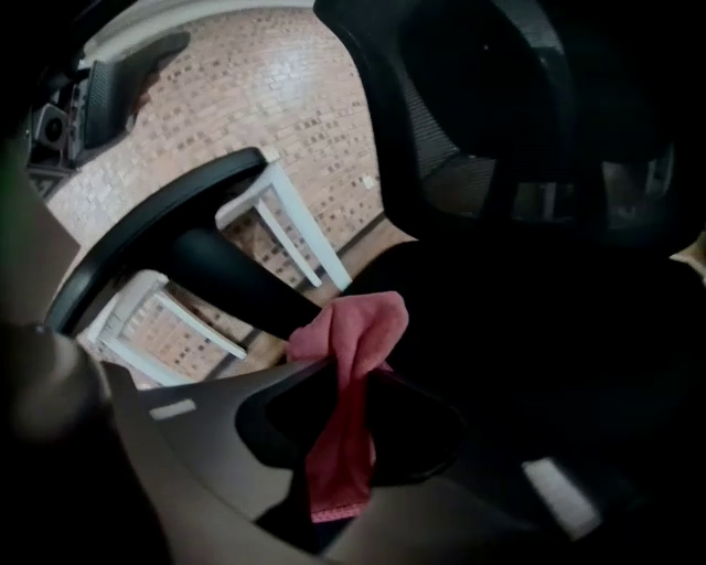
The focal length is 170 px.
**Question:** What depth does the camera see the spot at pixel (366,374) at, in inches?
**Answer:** 3.8 in or so.

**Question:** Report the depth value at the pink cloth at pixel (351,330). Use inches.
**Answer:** Estimated at 4.1 in.

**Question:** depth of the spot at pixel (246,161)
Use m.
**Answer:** About 0.103 m.

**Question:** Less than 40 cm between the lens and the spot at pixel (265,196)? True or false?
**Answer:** False

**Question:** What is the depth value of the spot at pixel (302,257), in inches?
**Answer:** About 41.5 in.

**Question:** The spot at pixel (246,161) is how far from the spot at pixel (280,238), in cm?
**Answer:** It comes to 90.9 cm.

